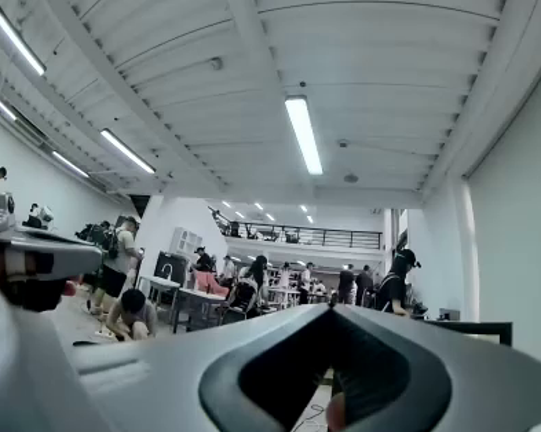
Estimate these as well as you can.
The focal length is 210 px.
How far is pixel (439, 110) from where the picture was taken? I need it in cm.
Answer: 144.6 cm
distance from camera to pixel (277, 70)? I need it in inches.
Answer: 66.6 in
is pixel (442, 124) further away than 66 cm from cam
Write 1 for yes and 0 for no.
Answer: 1
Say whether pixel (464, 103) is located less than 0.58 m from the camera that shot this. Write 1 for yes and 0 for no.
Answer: 0
